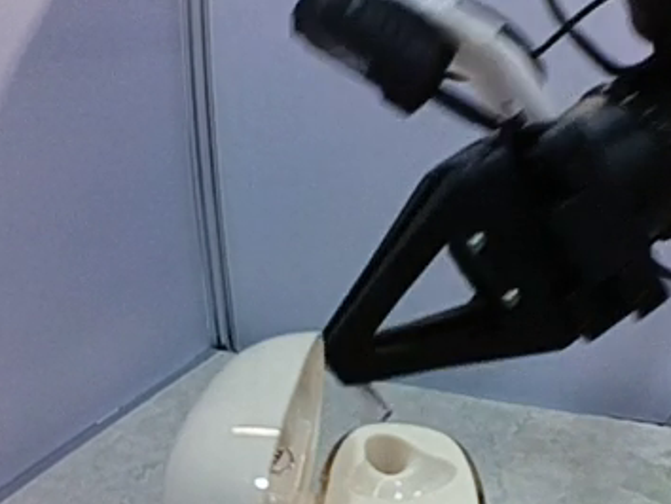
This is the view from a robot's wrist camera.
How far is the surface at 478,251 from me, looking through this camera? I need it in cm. About 19.8 cm.
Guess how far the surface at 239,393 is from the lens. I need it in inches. About 3.2 in.
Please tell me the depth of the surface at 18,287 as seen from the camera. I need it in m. About 0.717 m.
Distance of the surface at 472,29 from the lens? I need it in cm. About 19.6 cm.
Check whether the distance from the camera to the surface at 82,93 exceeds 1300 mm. No.
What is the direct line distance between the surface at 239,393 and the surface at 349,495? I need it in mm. About 19 mm.
